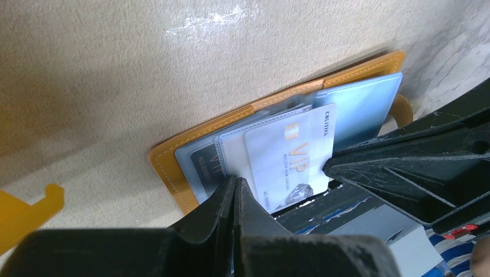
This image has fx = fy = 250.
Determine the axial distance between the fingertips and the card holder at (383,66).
About 5.4 cm.
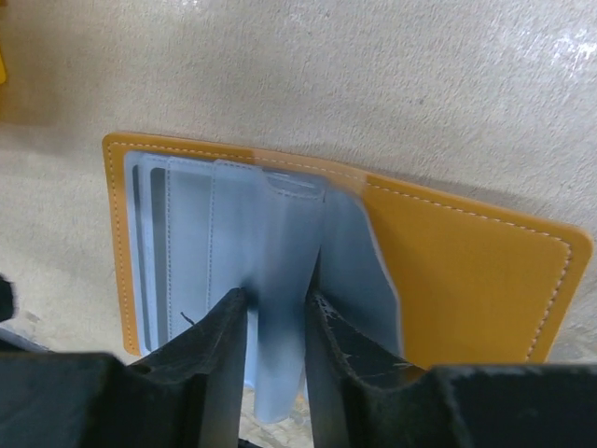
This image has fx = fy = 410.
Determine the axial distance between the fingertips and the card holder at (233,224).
About 1.6 cm.
